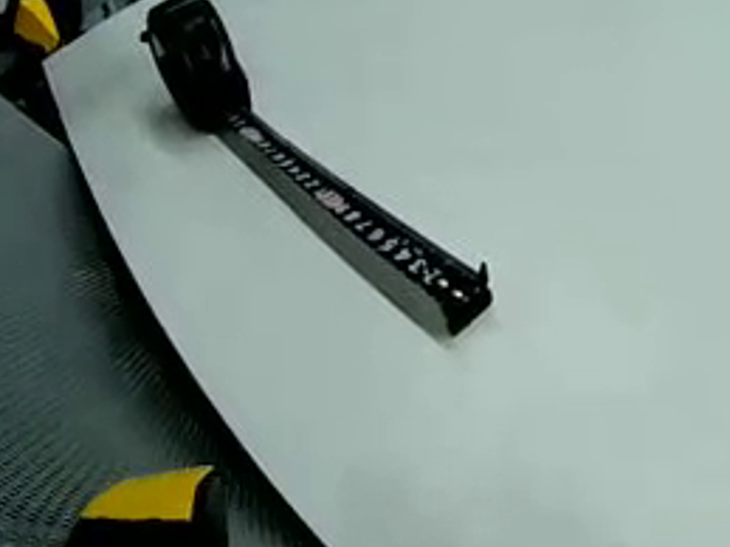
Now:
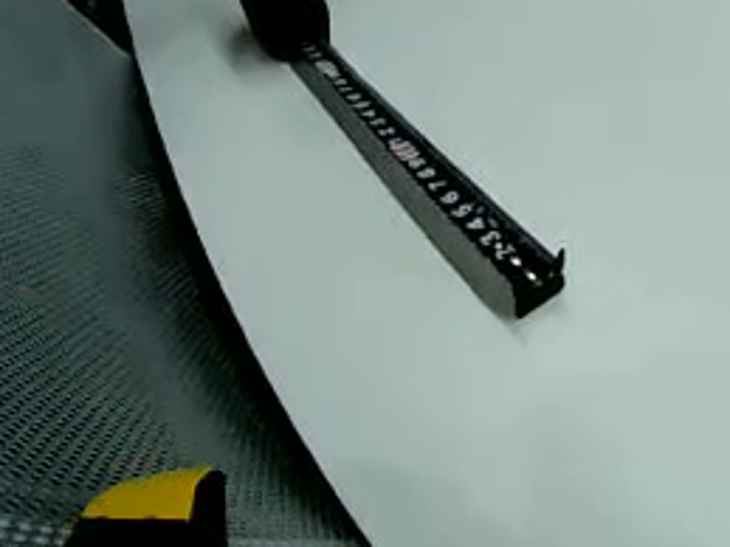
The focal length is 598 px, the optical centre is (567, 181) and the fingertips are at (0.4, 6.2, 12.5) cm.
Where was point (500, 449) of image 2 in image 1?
[450, 460]
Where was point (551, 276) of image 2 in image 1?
[477, 291]
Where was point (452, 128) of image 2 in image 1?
[375, 175]
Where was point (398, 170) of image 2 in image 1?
[326, 217]
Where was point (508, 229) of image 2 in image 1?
[433, 255]
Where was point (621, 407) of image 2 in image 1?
[562, 408]
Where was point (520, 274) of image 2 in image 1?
[448, 295]
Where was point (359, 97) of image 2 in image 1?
[283, 156]
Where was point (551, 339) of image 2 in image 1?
[486, 354]
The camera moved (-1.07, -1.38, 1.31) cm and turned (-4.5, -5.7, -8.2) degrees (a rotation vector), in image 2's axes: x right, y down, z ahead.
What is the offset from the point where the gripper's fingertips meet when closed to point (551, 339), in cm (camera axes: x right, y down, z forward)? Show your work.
In image 1: (486, 354)
Lens distortion: small
Corrected for the turn = (486, 354) rotated by (4.5, 5.7, 8.2) degrees = (527, 294)
Parallax in y = 294 − 339 = -45 px
Pixels from centre = 294 − 181 = 113 px
Depth = (focal length × move down − pixels from centre × move ahead) / parallax = (598 × (-1.38) − 113 × 1.31) / (-45) = (-825.24 − 148.03) / (-45) = -973.27 / (-45) = 21.6 cm
Right of the camera ≈ -0.6 cm
Down from the camera ≈ 5.9 cm
Offset = (right, down, depth) − fingertips = (-0.6, 5.9, 21.6) − (0.4, 6.2, 12.5) = (-1.0, -0.3, 9.1) cm
Would closing now pinch that exact spot? no
